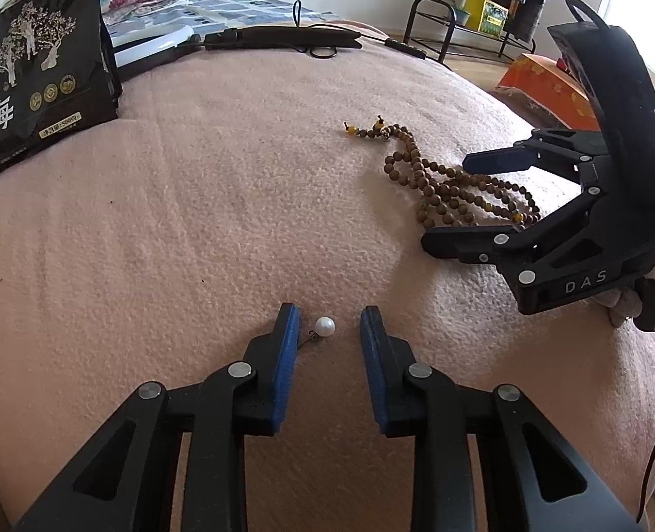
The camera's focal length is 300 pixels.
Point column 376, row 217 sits 0.16 m from the camera.
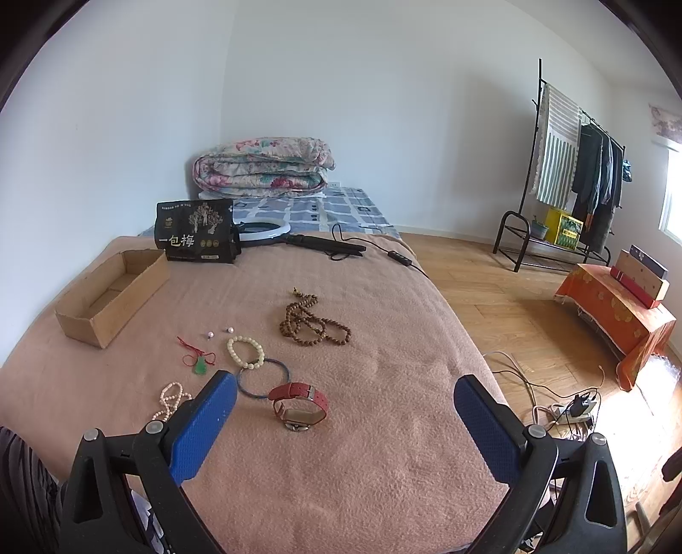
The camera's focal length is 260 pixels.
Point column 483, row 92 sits 1.32 m from the camera.
